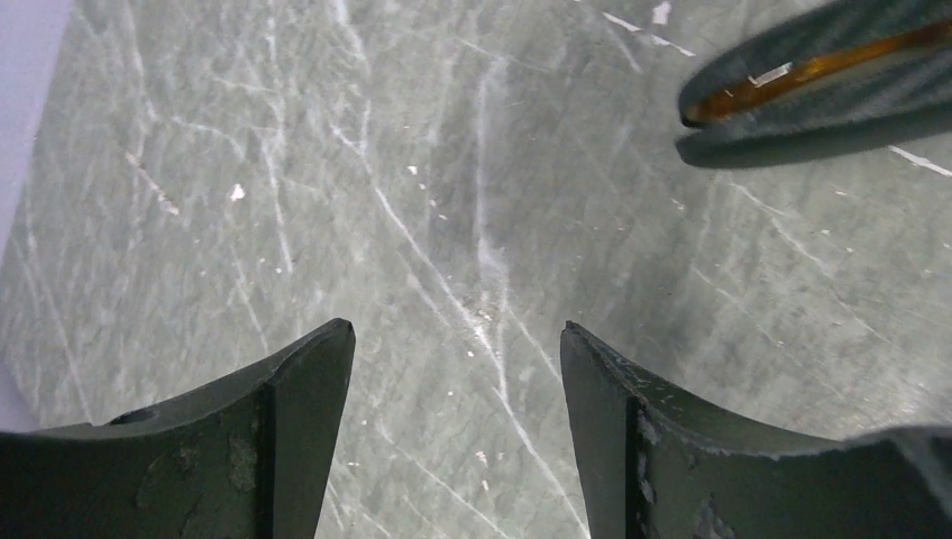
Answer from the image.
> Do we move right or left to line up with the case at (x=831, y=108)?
Right.
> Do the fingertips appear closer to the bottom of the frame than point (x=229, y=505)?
No.
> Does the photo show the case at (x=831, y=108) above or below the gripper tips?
Above.
